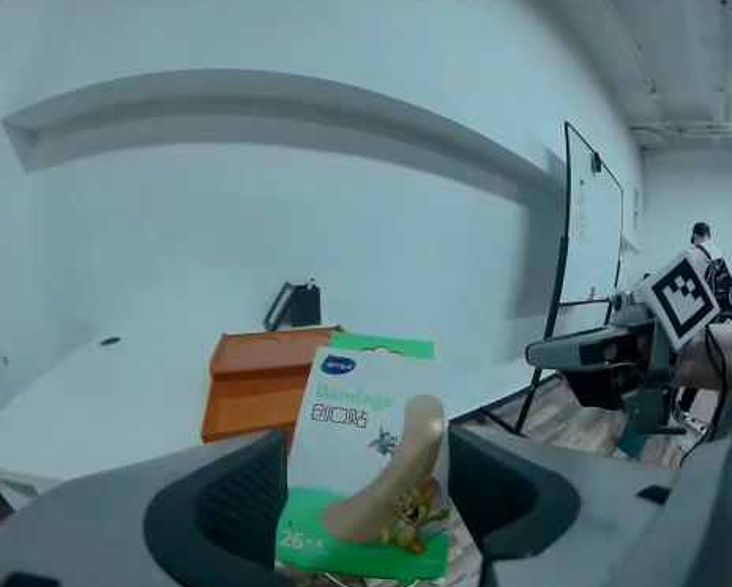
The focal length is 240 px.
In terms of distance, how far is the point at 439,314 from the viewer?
46.18 inches

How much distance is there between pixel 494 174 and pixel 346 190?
0.855 meters

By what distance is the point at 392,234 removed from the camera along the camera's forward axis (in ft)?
3.265

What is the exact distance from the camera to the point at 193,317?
2.442 feet

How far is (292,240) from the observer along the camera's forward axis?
84.7 centimetres

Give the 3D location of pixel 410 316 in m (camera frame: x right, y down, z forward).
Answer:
(0.212, 0.107, 1.106)

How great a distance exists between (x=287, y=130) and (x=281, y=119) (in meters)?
0.049

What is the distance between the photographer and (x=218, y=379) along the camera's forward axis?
1.121 feet

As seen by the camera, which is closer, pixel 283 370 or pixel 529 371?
pixel 283 370

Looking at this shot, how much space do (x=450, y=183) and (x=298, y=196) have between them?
70.0cm

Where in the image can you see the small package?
[363, 458]

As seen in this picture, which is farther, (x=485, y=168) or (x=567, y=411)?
(x=567, y=411)

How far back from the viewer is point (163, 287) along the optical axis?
691 mm

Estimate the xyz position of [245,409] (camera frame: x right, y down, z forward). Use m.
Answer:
(-0.197, 0.184, 0.335)

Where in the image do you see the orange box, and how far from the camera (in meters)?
(257,381), 0.378 meters

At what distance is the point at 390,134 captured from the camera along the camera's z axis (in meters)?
0.913

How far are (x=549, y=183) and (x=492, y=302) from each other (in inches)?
35.05

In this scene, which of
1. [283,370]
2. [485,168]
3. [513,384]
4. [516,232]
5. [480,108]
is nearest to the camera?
[283,370]

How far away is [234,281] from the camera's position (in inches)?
31.02
